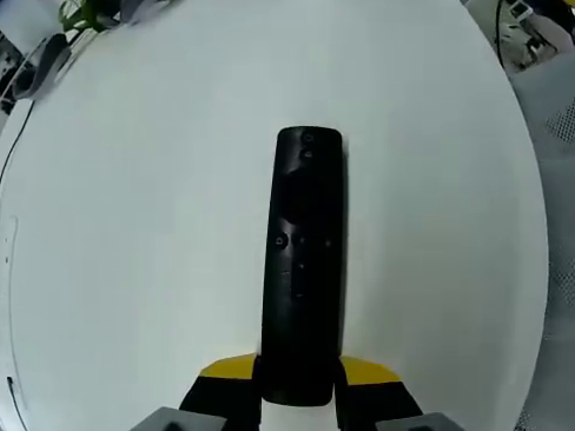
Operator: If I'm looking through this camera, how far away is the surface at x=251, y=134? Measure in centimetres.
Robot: 15.2
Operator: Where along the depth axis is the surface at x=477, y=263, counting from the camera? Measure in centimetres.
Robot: 11.4
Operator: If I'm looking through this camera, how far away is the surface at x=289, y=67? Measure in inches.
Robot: 6.5
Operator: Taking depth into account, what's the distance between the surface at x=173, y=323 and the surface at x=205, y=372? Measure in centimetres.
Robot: 6.0
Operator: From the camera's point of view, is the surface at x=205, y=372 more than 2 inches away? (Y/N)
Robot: Y.
